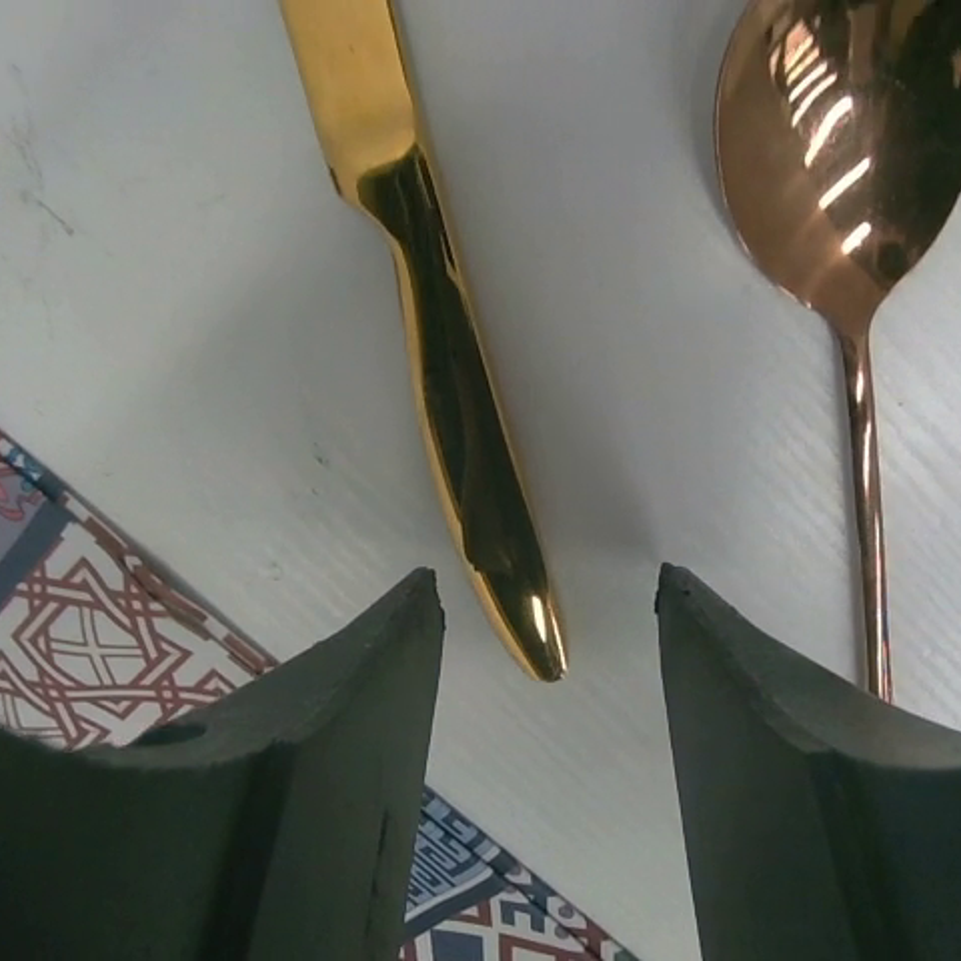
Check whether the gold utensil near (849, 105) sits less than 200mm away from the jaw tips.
yes
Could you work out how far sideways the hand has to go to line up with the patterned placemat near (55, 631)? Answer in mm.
115mm to the left
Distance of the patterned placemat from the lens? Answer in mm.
180mm
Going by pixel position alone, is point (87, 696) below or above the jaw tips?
below
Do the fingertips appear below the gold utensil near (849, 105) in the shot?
yes
